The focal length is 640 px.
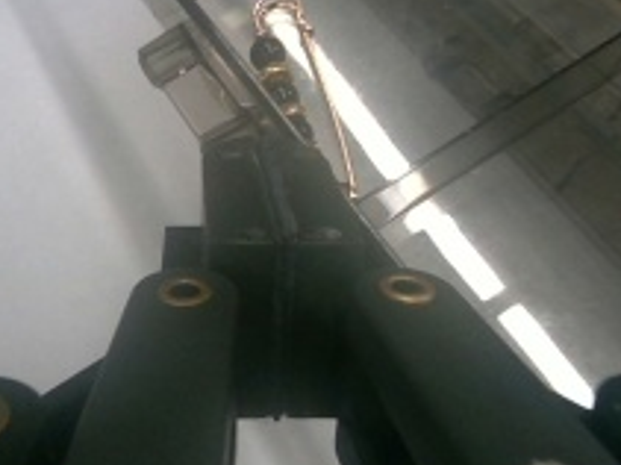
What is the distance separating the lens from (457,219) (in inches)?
7.71

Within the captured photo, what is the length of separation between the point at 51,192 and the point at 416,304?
0.16 metres

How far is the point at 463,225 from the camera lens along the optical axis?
19.5cm

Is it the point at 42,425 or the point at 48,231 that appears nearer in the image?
the point at 42,425

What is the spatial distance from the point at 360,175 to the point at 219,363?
0.472 ft

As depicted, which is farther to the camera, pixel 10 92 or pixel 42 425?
pixel 10 92

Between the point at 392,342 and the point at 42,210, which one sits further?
the point at 42,210

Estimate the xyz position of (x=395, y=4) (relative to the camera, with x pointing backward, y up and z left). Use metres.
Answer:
(-0.229, 0.081, -0.029)

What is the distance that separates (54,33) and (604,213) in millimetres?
193

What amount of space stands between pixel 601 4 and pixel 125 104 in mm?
164

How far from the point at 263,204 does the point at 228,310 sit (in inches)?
0.91

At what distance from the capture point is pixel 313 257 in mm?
81

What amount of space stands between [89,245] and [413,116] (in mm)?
110

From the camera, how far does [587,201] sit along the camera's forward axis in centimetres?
19.9

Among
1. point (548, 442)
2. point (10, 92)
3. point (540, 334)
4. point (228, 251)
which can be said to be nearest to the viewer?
point (548, 442)

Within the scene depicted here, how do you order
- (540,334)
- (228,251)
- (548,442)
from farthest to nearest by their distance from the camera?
1. (540,334)
2. (228,251)
3. (548,442)

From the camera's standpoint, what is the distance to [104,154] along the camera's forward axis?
20.4 cm

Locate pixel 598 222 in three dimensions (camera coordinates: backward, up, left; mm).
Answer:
(-196, 3, -80)

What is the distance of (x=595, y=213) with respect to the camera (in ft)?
0.65

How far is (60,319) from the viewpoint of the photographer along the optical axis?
0.593ft

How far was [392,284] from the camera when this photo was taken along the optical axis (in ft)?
0.25

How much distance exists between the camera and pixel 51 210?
7.68 inches

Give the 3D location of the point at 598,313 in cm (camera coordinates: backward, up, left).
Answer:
(-18.5, -2.1, -7.5)
